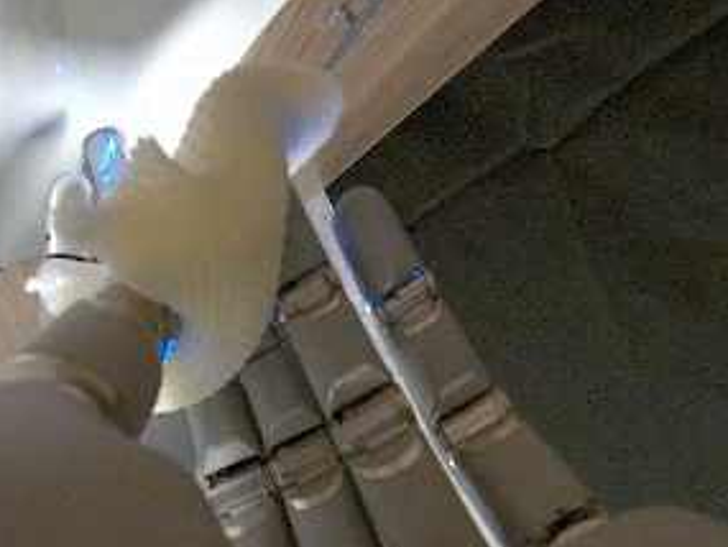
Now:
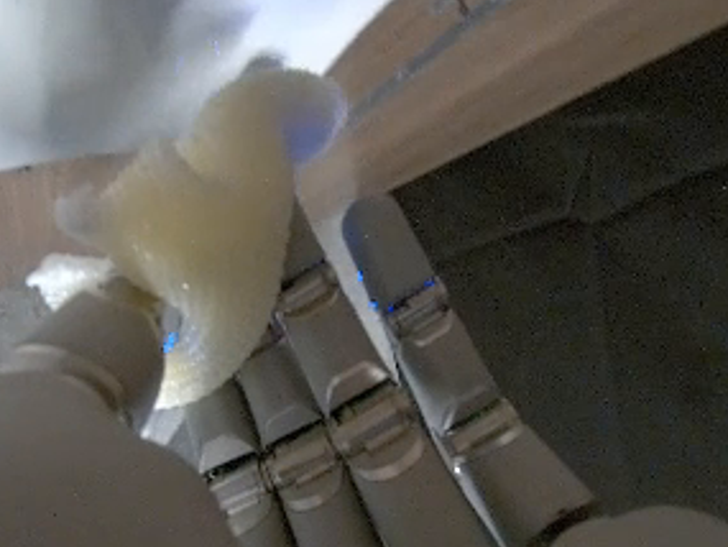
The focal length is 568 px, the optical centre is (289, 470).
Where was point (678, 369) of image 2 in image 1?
[666, 270]
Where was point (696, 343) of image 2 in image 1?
[677, 240]
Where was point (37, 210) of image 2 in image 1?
[18, 297]
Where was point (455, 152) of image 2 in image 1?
[401, 114]
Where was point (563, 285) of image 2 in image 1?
[535, 215]
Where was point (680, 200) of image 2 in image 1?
[630, 104]
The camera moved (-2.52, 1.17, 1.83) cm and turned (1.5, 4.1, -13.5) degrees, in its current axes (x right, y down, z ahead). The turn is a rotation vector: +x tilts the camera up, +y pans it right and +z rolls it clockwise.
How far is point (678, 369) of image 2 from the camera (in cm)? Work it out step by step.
Match in image 1: (666, 270)
Lens distortion: small, but non-square pixels can throw off triangulation
Depth ≈ 50.6 cm
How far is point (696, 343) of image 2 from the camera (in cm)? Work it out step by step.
Match in image 1: (677, 240)
Lens distortion: small, but non-square pixels can throw off triangulation
Depth ≈ 48.5 cm
